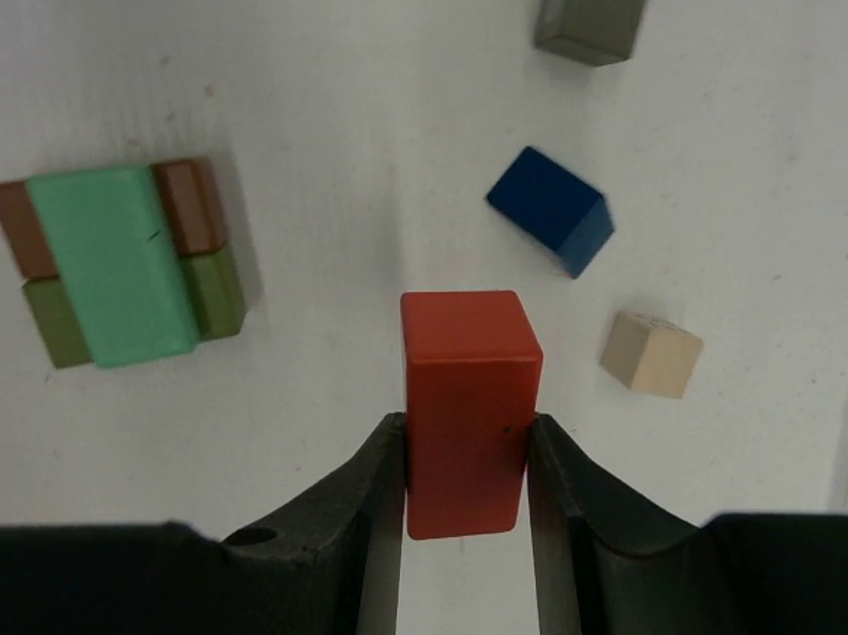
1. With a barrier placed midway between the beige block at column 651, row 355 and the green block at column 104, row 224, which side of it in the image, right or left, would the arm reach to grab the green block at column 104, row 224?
Left.
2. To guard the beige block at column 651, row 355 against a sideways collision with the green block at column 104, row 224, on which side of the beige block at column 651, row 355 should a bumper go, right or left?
Left.
